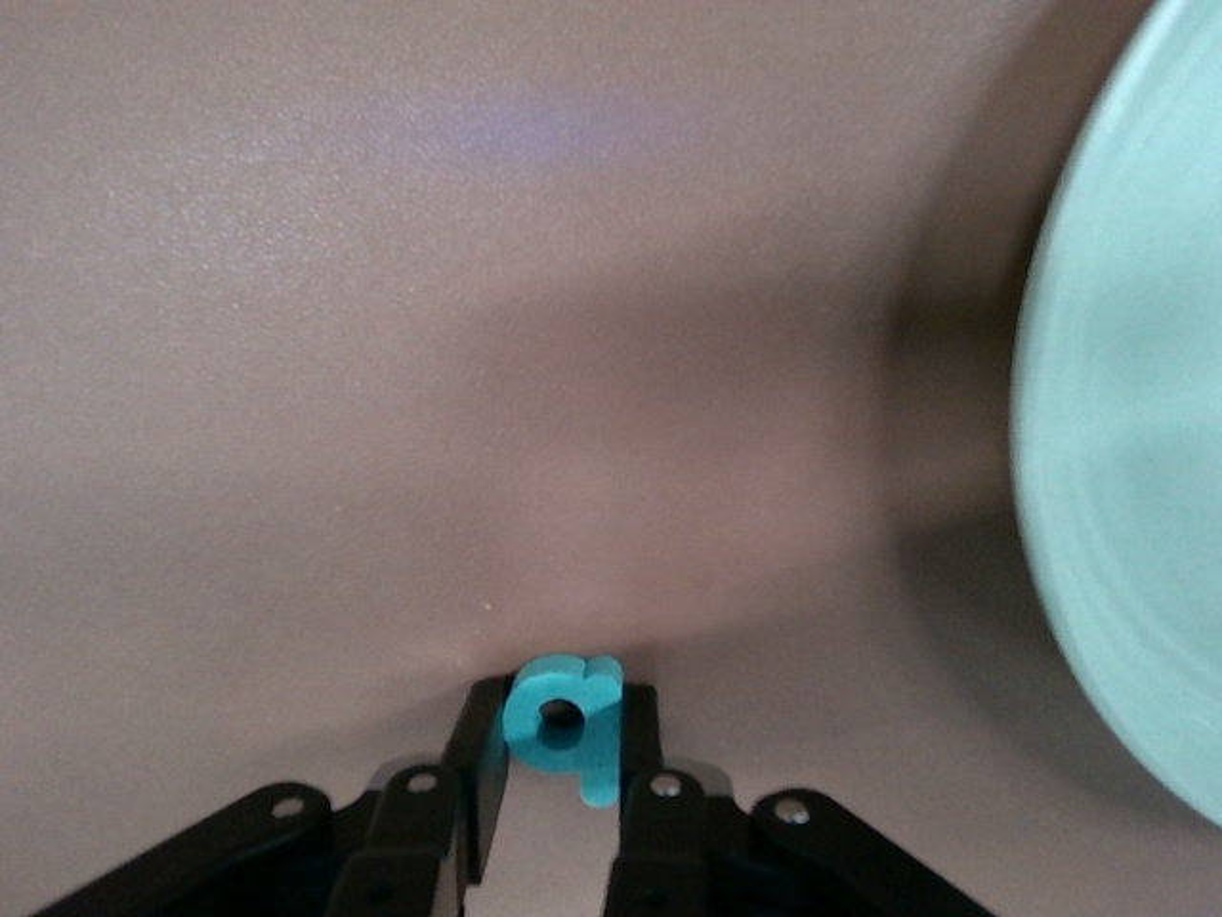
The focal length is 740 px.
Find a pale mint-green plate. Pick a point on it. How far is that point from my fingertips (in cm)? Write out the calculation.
Where the fingertips would meet: pixel (566, 730), depth ~ 16.4 cm
Pale mint-green plate: pixel (1117, 371), depth ~ 12.9 cm
Forward = object depth - fingertip depth = 12.9 - 16.4 = -3.5 cm
Right of the fingertips ~ 9.9 cm
Down from the fingertips ~ -7.6 cm
Distance = sqrt(forward**2 + right**2 + down**2) = sqrt((-3.5)**2 + 9.9**2 + (-7.6)**2) = 13.0 cm
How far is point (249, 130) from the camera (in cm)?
13.0
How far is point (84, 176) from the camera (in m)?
0.133
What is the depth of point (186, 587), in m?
0.153
